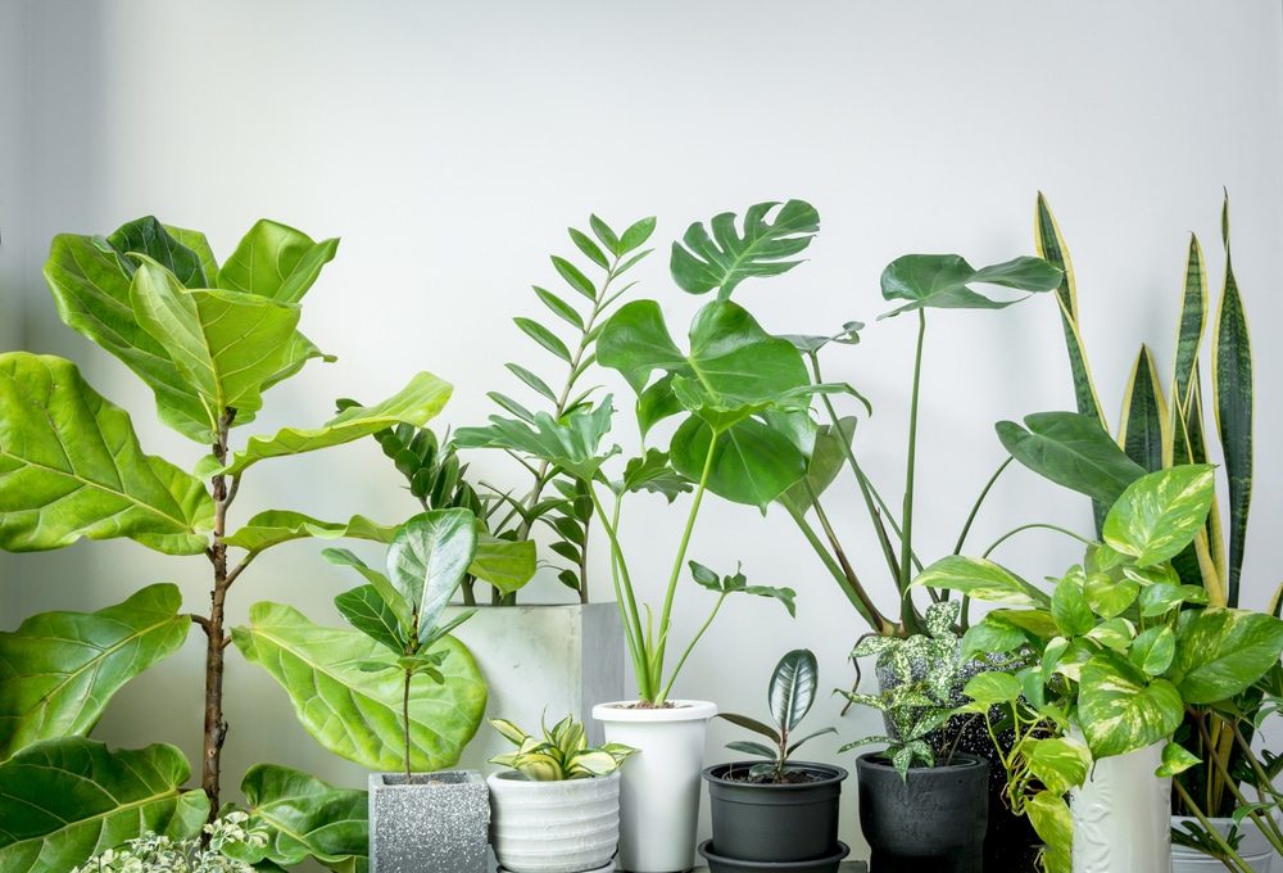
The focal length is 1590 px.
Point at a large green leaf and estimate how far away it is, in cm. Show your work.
Pixel: (361, 692)
Edges: (232, 633), (471, 736)
Size in the image = √((471 - 232)² + (736 - 633)²) = 260 px
True size ≈ 26.3 cm
Depth = focal length · true size / size in the image = 1590 · 26.3 / 260 = 160.8 cm
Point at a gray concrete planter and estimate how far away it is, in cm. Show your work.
Pixel: (543, 668)
Edges: (458, 763), (621, 625)
Size in the image = √((621 - 458)² + (763 - 625)²) = 214 px
True size ≈ 22.4 cm
Depth = focal length · true size / size in the image = 1590 · 22.4 / 214 = 166.4 cm
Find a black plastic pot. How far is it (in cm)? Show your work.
Pixel: (775, 814)
Edges: (711, 814), (837, 813)
Size in the image = √((837 - 711)² + (814 - 813)²) = 126 px
True size ≈ 12.2 cm
Depth = focal length · true size / size in the image = 1590 · 12.2 / 126 = 154.0 cm
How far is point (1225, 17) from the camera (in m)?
2.013
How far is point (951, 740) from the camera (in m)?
1.679
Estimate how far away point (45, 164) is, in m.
1.874
